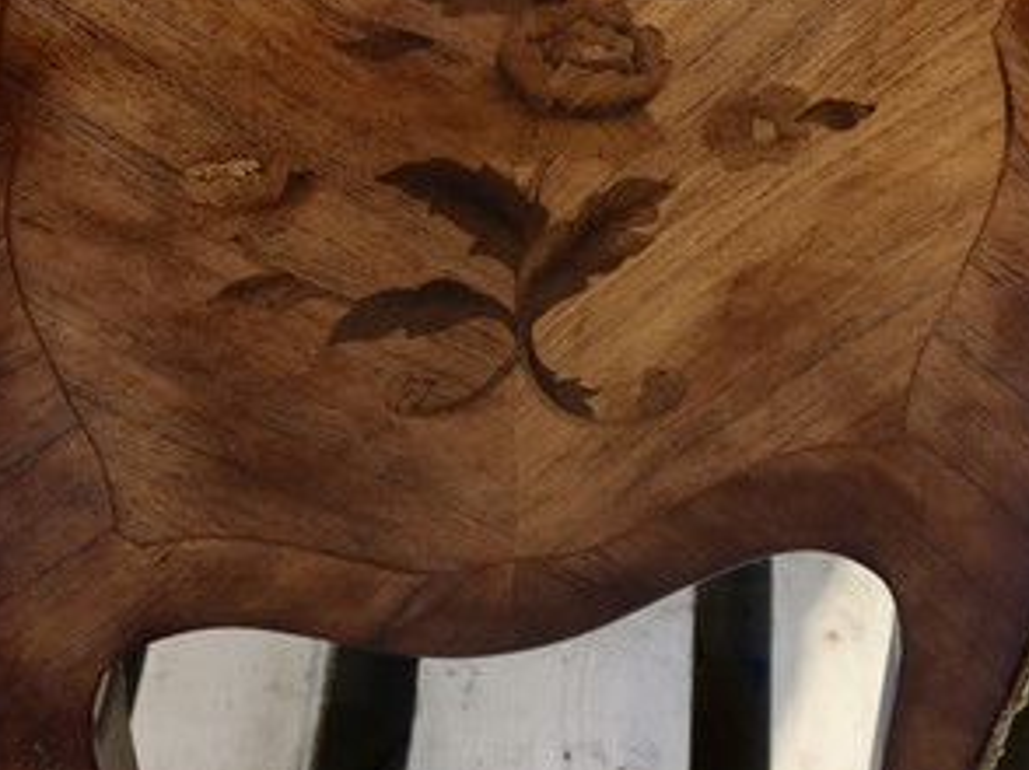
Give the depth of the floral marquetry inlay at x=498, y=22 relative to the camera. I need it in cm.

163.0 cm

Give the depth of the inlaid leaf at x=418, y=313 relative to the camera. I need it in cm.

171.7 cm

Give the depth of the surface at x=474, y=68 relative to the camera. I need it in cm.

164.3 cm

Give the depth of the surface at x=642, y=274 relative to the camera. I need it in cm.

172.0 cm

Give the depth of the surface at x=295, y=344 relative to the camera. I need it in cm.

171.6 cm

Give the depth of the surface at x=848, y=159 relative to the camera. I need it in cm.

167.8 cm

